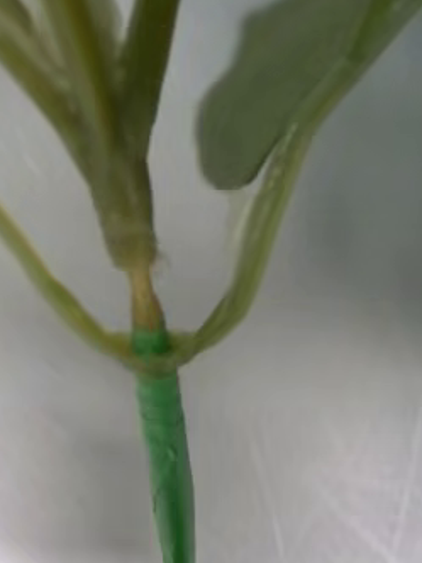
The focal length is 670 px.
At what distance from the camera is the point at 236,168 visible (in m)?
0.103

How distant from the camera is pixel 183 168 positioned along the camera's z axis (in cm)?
10.2

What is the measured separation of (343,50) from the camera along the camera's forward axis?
9.8 centimetres

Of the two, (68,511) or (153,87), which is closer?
(153,87)

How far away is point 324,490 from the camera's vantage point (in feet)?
0.395

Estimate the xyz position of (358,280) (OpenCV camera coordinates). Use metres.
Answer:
(0.024, 0.000, 0.110)

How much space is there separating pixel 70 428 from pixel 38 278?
0.089 ft

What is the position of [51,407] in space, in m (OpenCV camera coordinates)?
(-0.027, 0.022, 0.112)

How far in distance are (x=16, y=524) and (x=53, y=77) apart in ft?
0.256

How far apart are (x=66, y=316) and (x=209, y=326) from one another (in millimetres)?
23

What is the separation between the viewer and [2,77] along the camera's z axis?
3.75 inches

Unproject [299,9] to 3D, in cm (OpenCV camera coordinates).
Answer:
(1.2, -3.9, 9.7)

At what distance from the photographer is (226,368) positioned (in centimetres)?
11.3

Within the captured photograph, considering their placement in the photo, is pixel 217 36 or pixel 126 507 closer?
pixel 217 36

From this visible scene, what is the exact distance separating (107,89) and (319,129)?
32 mm

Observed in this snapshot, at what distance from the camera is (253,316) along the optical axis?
0.362ft

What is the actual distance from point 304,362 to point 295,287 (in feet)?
0.044

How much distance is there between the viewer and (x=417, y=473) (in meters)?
0.121

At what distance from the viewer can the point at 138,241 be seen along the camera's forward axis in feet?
0.342

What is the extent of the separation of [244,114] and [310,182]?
15 millimetres

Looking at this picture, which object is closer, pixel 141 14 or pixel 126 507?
pixel 141 14
